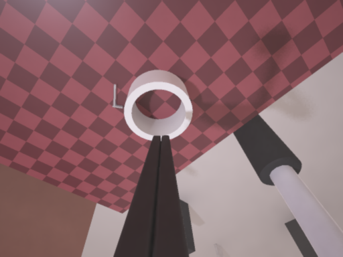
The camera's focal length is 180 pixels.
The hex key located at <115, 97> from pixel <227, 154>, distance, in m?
1.551 metres.
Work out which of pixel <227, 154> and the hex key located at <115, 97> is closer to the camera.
The hex key located at <115, 97>.
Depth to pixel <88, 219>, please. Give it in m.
0.615 metres.
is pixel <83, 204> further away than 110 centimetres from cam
No.
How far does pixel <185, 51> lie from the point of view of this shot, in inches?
10.2 inches.
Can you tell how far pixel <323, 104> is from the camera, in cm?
144.9 centimetres.
